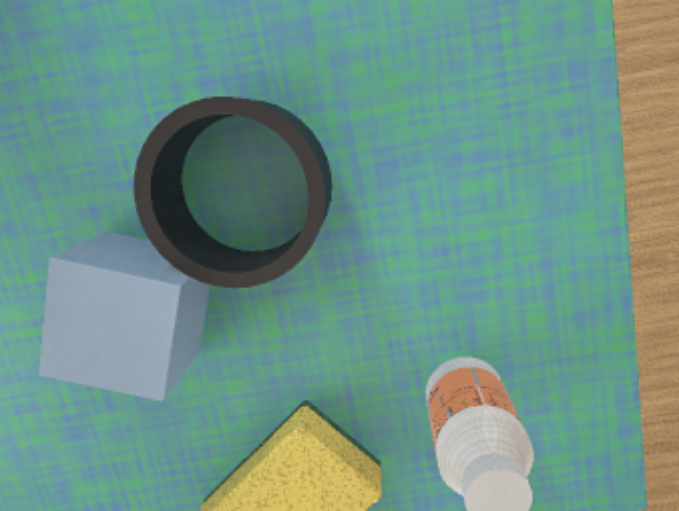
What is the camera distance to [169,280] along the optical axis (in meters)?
0.286

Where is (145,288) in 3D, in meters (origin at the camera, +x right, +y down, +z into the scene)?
(-0.092, 0.016, 0.284)

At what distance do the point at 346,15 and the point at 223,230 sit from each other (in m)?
0.134

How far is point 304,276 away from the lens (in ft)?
1.125

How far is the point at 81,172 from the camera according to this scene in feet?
1.104

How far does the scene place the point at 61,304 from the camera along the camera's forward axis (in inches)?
11.36

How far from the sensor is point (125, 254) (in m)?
0.310

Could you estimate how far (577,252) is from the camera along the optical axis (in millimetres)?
330

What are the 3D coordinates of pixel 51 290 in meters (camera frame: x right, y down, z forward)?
(-0.137, 0.017, 0.287)

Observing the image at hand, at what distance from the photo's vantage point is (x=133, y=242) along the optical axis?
0.334m

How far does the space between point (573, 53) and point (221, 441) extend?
306 mm

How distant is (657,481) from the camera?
44.89 inches
